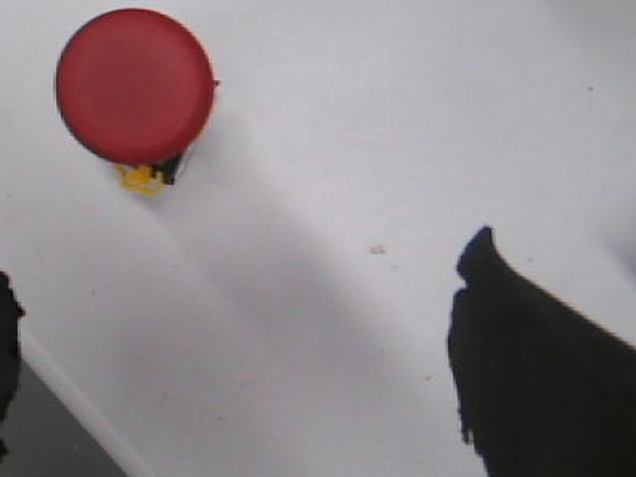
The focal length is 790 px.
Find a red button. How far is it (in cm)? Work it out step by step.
Position in the image: (137, 82)
Opposite edges: (57, 86), (214, 86)
Span in pixels = 214 - 57 = 157 px
Physical span ≈ 3.7 cm
Depth = focal length · physical span / span in pixels = 790 · 3.7 / 157 = 18.6 cm
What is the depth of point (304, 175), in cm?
26.1
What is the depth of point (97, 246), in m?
0.26
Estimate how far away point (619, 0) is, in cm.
26.9
